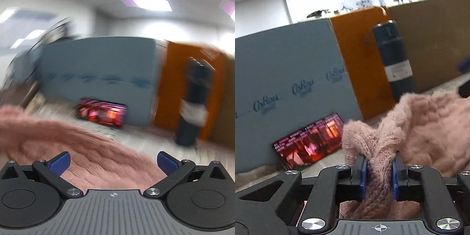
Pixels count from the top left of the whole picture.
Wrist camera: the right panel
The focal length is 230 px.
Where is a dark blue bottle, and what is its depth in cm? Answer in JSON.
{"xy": [393, 58], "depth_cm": 55.3}
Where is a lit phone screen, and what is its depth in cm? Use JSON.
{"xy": [310, 143], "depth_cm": 42.0}
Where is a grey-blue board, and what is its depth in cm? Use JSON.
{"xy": [242, 86], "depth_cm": 35.6}
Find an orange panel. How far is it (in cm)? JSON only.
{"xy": [359, 61], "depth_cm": 57.0}
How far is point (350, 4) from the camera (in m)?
4.343
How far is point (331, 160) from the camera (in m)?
0.389
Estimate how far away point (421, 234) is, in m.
0.056
